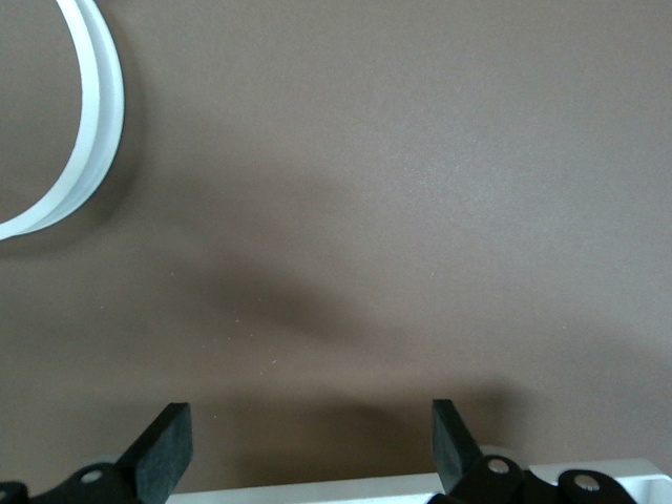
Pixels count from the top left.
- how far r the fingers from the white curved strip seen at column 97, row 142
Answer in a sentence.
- The white curved strip seen at column 97, row 142 is 15.9 cm away.
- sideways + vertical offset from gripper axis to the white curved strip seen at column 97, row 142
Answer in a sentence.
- It's 10.5 cm left and 11.4 cm up in the gripper's frame.
